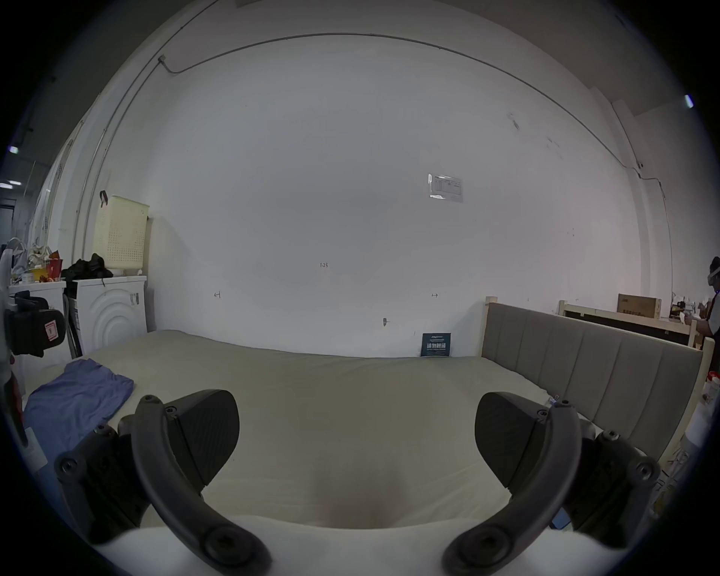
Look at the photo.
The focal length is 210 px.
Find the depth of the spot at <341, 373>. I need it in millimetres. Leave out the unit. 840
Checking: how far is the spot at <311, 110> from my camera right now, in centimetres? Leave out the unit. 101.6
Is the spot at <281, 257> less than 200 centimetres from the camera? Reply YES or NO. YES
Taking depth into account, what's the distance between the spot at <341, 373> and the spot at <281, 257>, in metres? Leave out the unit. 0.663
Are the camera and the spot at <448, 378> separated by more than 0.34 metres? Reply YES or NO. YES
